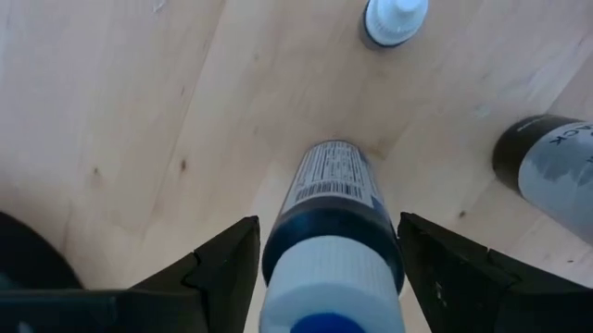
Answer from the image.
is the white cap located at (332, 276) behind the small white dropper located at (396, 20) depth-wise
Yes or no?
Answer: No
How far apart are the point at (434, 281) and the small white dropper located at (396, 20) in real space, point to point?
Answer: Roughly 7.3cm
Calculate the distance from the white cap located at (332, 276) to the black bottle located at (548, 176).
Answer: Roughly 8.6cm
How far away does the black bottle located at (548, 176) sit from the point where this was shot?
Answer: Roughly 9.5cm
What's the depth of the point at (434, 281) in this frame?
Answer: Roughly 8.2cm
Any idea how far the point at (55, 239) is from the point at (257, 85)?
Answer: Roughly 16.7cm
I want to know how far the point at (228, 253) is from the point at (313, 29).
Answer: Roughly 10.0cm
